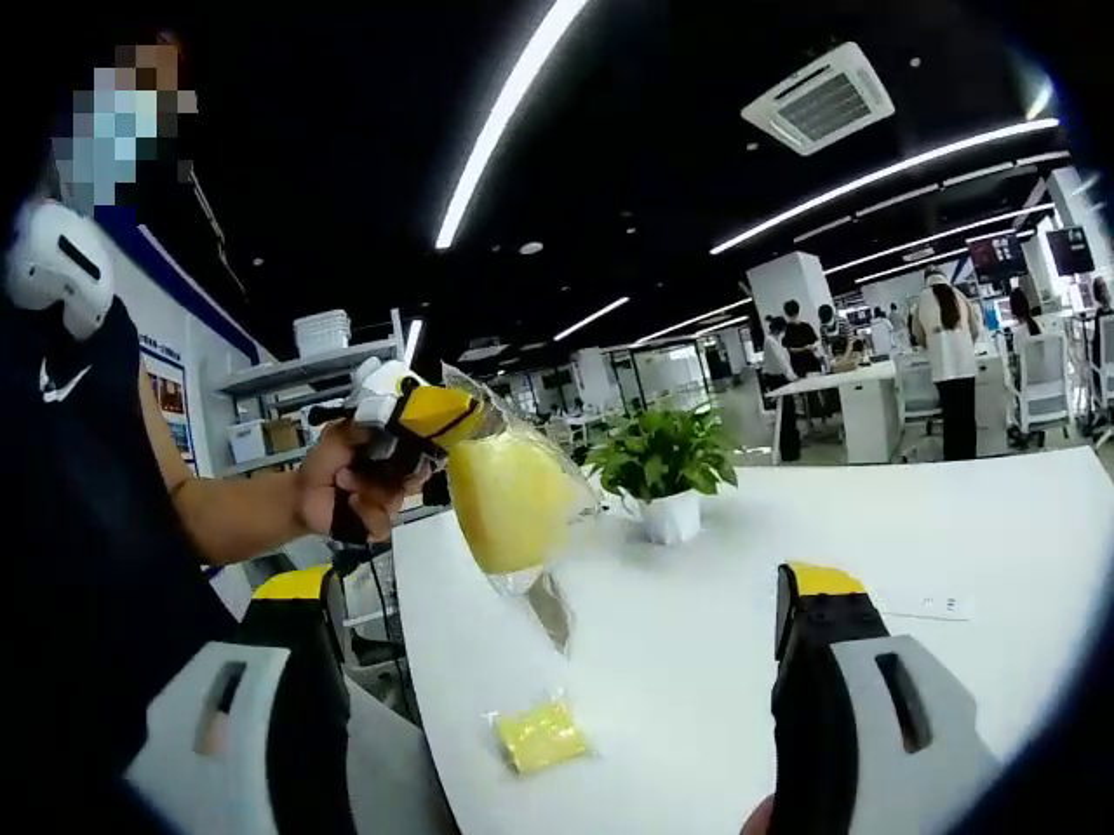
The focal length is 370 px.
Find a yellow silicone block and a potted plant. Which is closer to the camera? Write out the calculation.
Yellow silicone block: at (512, 494), depth ≈ 16.3 cm
Potted plant: at (664, 456), depth ≈ 76.9 cm
Compare the depths: 16.3 < 76.9
Closer: yellow silicone block
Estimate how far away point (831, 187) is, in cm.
239.4
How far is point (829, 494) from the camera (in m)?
0.725
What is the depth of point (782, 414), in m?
3.389
